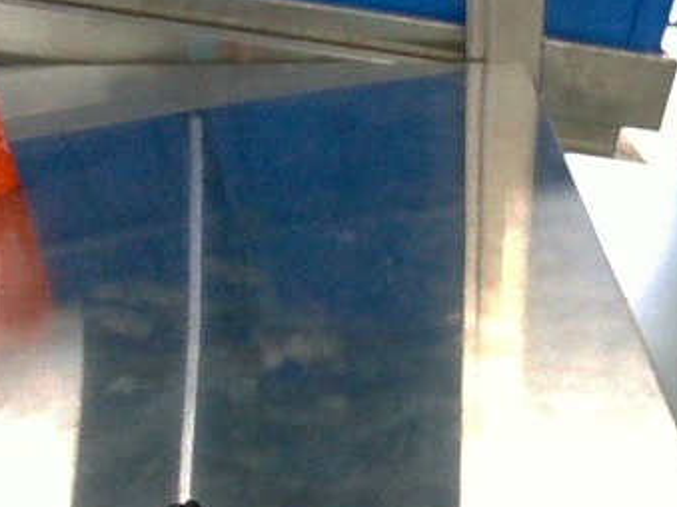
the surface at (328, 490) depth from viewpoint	21.6 centimeters
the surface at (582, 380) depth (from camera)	24.5 centimeters
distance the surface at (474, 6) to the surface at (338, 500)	55.7 centimeters
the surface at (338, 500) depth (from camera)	21.2 centimeters
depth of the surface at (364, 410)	24.8 centimeters
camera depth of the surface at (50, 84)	68.2 centimeters
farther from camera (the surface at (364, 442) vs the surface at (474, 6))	The surface at (474, 6)
